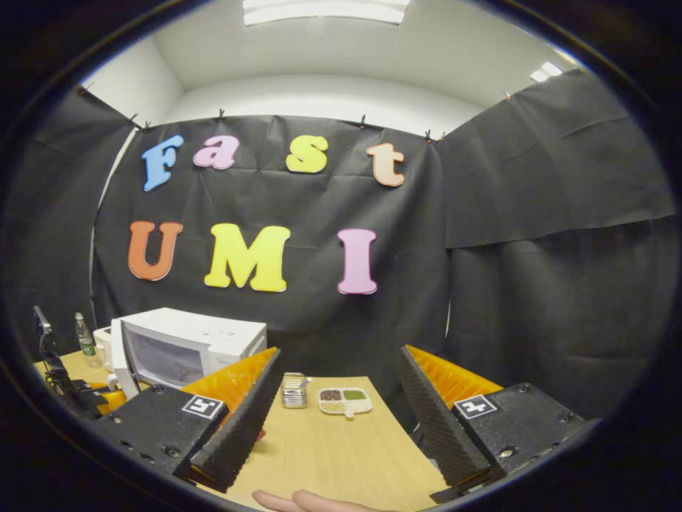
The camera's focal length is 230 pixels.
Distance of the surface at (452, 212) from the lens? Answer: About 97.6 cm.
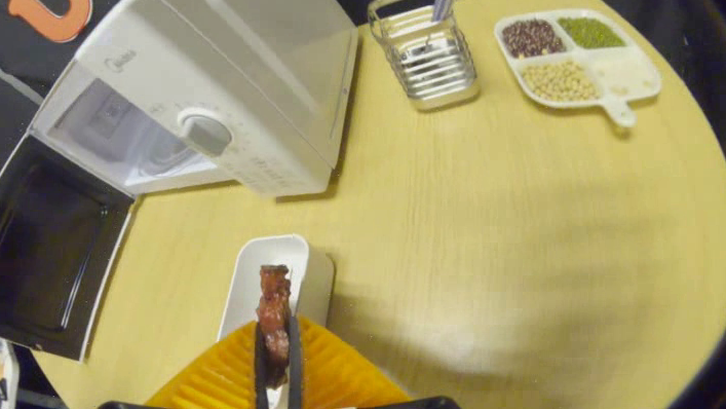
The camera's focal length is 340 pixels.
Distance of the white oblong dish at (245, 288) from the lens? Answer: About 23.9 cm.
